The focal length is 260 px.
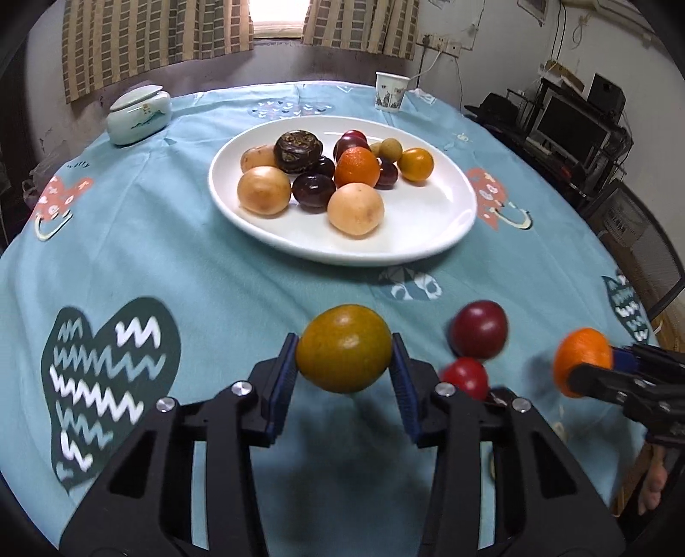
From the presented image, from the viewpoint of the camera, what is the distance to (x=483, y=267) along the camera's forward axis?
0.212 meters

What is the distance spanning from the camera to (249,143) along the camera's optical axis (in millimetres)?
252

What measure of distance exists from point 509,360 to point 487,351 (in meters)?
0.043

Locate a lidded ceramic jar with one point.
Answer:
(137, 116)

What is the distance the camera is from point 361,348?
9.6 cm

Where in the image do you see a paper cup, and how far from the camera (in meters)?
(389, 91), 0.436 meters

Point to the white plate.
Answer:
[428, 240]

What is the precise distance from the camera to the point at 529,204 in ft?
1.001

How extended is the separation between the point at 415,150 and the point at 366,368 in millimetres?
236

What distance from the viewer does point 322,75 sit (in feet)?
2.943

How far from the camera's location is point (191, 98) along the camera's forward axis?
17.84 inches

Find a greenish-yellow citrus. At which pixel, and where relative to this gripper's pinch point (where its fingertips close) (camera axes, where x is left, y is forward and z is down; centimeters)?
[344, 354], offset (-0.1, -3.6, -0.4)

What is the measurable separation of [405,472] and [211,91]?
0.758 metres

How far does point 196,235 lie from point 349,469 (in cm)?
19.8

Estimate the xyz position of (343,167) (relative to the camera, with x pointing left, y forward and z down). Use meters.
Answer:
(-0.001, 0.211, -0.089)

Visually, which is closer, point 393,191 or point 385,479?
point 385,479

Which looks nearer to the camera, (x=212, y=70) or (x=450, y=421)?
(x=450, y=421)

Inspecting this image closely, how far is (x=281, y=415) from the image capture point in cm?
7.8

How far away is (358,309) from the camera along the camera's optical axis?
107 millimetres

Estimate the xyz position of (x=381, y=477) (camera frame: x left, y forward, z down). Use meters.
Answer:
(-0.020, 0.104, 0.105)

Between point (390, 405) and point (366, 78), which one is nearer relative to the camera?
point (390, 405)
